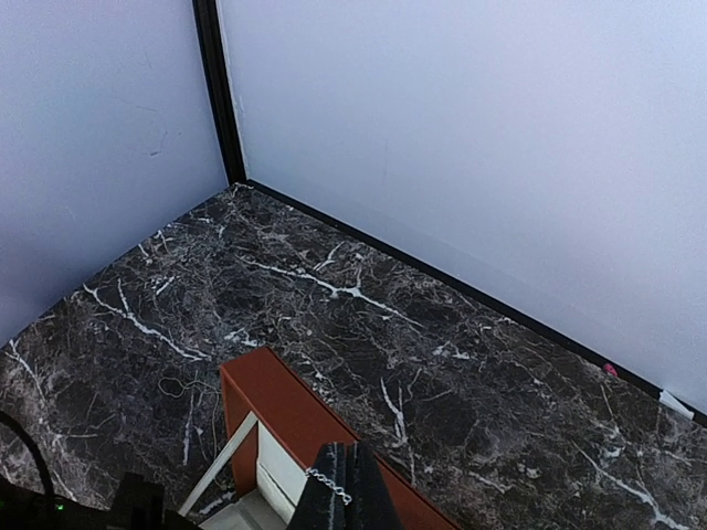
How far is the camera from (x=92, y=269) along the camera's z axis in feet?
1.902

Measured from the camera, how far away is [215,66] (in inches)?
22.77

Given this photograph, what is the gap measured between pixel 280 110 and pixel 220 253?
0.806 feet

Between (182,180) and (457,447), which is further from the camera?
(182,180)

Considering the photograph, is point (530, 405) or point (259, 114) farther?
point (259, 114)

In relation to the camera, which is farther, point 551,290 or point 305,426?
point 551,290

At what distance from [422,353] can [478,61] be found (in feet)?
1.071

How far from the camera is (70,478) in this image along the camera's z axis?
0.300m

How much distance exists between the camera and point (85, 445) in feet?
1.088

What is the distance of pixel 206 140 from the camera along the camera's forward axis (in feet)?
2.181

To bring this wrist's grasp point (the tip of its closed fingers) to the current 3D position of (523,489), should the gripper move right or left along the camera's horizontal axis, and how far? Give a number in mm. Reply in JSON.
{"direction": "right", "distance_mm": 176}

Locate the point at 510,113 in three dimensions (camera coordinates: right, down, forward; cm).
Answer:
(17.3, -15.8, 34.3)

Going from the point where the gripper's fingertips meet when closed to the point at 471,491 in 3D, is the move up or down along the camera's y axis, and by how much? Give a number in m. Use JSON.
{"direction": "down", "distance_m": 0.164}

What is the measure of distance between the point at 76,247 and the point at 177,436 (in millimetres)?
398

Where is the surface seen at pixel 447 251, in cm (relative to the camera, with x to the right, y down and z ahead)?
(14.5, -2.1, 51.0)

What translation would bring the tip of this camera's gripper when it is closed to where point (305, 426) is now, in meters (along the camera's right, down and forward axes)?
(-0.016, 0.015, 0.055)

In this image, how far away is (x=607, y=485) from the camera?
0.283 meters

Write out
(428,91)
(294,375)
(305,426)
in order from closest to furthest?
(305,426) → (294,375) → (428,91)

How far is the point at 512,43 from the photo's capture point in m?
0.299

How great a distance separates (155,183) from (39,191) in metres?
0.217

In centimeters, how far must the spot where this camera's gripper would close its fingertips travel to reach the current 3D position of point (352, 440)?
5.8

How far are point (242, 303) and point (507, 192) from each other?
356 mm

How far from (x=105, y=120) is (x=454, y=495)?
26.95 inches

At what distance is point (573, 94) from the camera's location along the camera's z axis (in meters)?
0.287

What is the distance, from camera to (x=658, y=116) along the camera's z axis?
0.239 metres

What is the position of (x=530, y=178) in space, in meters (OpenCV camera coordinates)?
(0.203, -0.095, 0.369)

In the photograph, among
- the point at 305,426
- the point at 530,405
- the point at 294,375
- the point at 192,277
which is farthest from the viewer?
the point at 192,277
